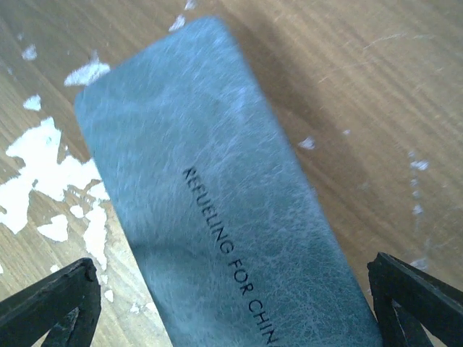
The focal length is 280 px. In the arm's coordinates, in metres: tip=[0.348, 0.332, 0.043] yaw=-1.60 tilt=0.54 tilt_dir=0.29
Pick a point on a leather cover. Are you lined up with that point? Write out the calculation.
Leather cover: pixel (239, 254)
Going straight down, the gripper lands at: (234, 271)
Error right in the picture ≈ 0.003 m
Error up in the picture ≈ 0.007 m
Picture right, in the arm's axes = (cos(yaw), sin(yaw)) = (cos(-1.60), sin(-1.60)) = (-0.029, -1.000)
Picture up, in the arm's axes = (-sin(yaw), cos(yaw)) = (1.000, -0.029)
Move = error right × picture right + error up × picture up = 0.003 × (-0.029, -1.000) + 0.007 × (1.000, -0.029) = (0.007, -0.003) m
Target = tip + move = (0.348, 0.332) + (0.007, -0.003) = (0.355, 0.329) m
Length of the move = √(0.007² + (-0.003)²) = 0.008 m
Lined up (within 0.02 m)? 0.008 < 0.02, so yes
